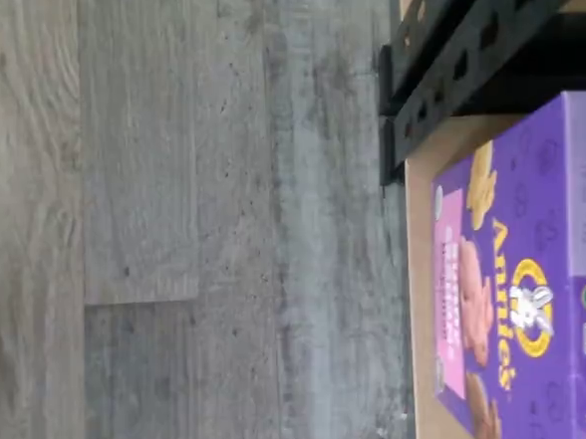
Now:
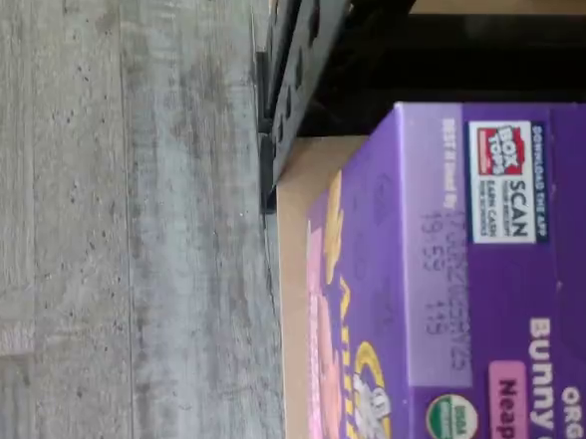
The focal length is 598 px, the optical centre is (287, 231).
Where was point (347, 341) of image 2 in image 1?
[502, 266]
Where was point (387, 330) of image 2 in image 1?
[550, 246]
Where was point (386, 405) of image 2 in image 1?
[548, 295]
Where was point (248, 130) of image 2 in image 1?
[370, 114]
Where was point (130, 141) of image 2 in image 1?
[272, 125]
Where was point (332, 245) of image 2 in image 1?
[480, 199]
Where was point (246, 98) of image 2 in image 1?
[368, 85]
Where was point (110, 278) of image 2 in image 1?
[257, 239]
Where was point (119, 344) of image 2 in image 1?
[265, 293]
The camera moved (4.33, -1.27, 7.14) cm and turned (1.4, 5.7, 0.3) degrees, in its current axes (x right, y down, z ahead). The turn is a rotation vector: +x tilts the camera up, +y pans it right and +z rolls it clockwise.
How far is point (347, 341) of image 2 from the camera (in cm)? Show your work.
Match in image 1: (502, 266)
Lens distortion: small
Corrected for the turn = (502, 266) rotated by (-1.4, -5.7, -0.3) degrees = (437, 278)
Disparity in x = 437 - 347 = 90 px
Pixels from centre = 437 - 287 = 150 px
Depth = (focal length × move right - pixels from centre × move ahead) / disparity = (598 × 4.33 - 150 × 7.14) / 90 = (2589.34 - 1071) / 90 = 1518.34 / 90 = 16.9 cm
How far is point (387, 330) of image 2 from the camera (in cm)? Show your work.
Match in image 1: (550, 246)
Lens distortion: small
Corrected for the turn = (550, 246) rotated by (-1.4, -5.7, -0.3) degrees = (482, 259)
Disparity in x = 482 - 387 = 95 px
Pixels from centre = 482 - 287 = 195 px
Depth = (focal length × move right - pixels from centre × move ahead) / disparity = (598 × 4.33 - 195 × 7.14) / 95 = (2589.34 - 1392.3) / 95 = 1197.04 / 95 = 12.6 cm
